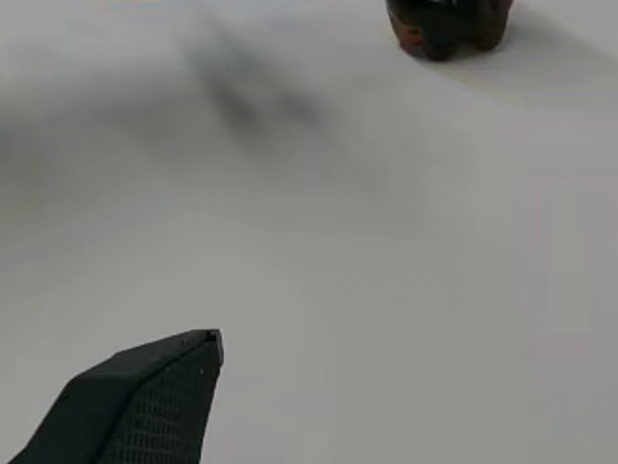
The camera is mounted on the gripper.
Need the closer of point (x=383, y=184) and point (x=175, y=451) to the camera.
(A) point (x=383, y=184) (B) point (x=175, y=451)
(B) point (x=175, y=451)
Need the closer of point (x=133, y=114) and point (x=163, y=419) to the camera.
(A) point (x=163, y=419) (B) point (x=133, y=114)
(A) point (x=163, y=419)
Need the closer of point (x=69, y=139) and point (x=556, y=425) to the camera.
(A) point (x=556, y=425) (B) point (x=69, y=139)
(A) point (x=556, y=425)
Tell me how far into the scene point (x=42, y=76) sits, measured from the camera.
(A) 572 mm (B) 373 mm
(B) 373 mm
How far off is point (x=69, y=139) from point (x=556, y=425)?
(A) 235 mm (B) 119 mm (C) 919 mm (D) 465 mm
(A) 235 mm
